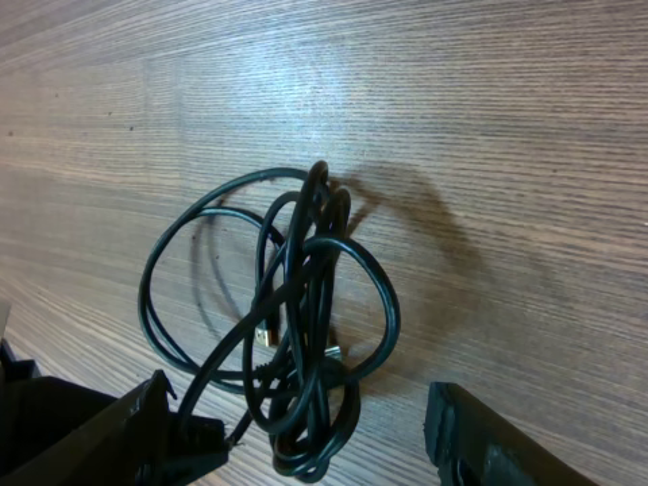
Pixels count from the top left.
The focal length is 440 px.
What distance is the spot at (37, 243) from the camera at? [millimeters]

447 millimeters

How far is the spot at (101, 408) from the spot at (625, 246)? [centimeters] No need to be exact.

22 centimeters

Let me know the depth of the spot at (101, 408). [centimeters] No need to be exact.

17 centimeters

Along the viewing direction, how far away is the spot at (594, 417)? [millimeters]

202 millimeters

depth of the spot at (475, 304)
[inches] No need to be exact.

9 inches

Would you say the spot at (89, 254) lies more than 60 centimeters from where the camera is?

No

